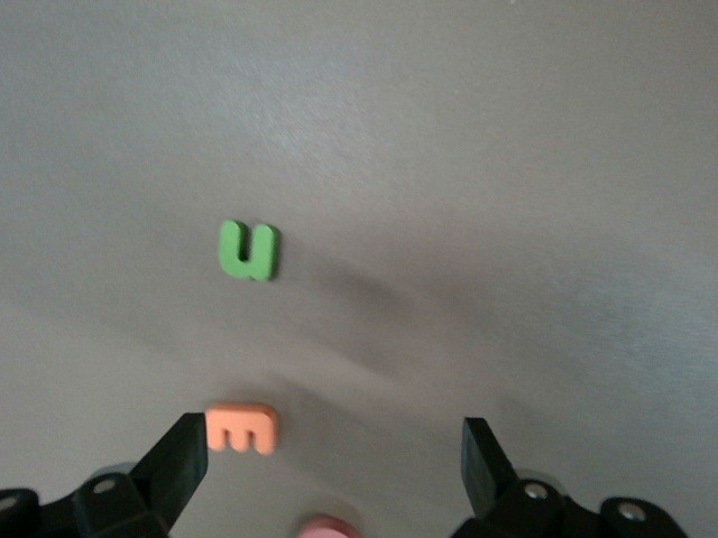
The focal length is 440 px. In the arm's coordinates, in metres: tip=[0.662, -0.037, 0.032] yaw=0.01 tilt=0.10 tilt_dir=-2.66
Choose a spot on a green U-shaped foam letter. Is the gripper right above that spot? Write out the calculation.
Green U-shaped foam letter: at (255, 262)
Going straight down, the gripper lands at: (347, 398)
Error right in the image ≈ -0.036 m
Error up in the image ≈ 0.064 m
Image right, in the arm's axes = (cos(yaw), sin(yaw)) = (cos(0.01), sin(0.01)) = (1.000, 0.010)
Image up, in the arm's axes = (-sin(yaw), cos(yaw)) = (-0.010, 1.000)
Move = error right × image right + error up × image up = -0.036 × (1.000, 0.010) + 0.064 × (-0.010, 1.000) = (-0.037, 0.064) m
Target = tip + move = (0.662, -0.037) + (-0.037, 0.064) = (0.625, 0.027) m
Distance to move = √((-0.037)² + 0.064²) = 0.074 m
Lined up (within 0.02 m)? 0.074 ≥ 0.02, so no
